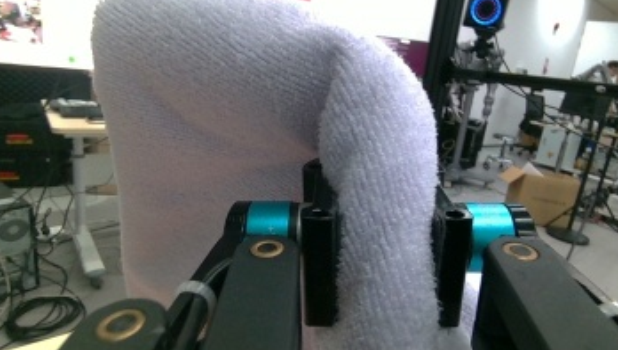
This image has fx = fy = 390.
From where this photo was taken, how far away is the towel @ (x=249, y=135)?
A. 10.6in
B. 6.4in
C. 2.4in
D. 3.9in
D

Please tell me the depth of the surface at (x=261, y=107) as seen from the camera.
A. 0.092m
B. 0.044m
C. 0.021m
A

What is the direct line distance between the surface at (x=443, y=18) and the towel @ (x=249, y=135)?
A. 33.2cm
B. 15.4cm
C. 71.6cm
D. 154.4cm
D

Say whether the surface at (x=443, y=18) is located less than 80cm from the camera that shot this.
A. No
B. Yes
A

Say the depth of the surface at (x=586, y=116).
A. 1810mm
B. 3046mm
B

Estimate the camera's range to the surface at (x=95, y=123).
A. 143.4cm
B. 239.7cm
A

